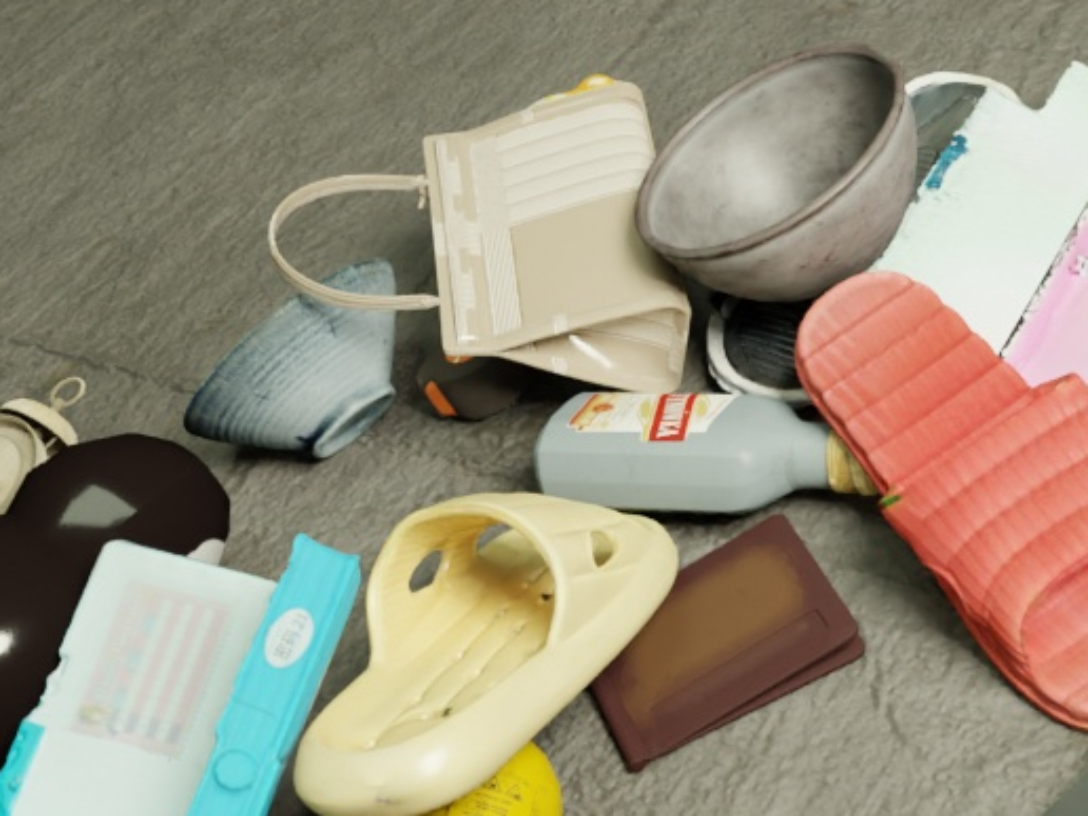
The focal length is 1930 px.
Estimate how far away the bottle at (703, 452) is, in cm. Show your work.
Edge pixels: (533, 457), (855, 459)
Real span ~ 15.2 cm
Span in pixels = sqrt((855 - 533)**2 + (459 - 457)**2) = 322 px
Distance from the camera = focal length * real span / span in pixels = 1930 * 15.2 / 322 = 91.1 cm
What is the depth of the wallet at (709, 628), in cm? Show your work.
Edge pixels: (593, 703), (831, 583)
Real span ~ 11.9 cm
Span in pixels = sqrt((831 - 593)**2 + (703 - 583)**2) = 267 px
Distance from the camera = focal length * real span / span in pixels = 1930 * 11.9 / 267 = 86.0 cm
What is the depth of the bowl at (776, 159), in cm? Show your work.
Edge pixels: (640, 185), (916, 185)
Real span ~ 13.2 cm
Span in pixels = 916 - 640 = 276 px
Distance from the camera = focal length * real span / span in pixels = 1930 * 13.2 / 276 = 92.3 cm
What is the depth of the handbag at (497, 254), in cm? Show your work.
Edge pixels: (272, 260), (662, 262)
Real span ~ 19.7 cm
Span in pixels = sqrt((662 - 272)**2 + (262 - 260)**2) = 390 px
Distance from the camera = focal length * real span / span in pixels = 1930 * 19.7 / 390 = 97.5 cm
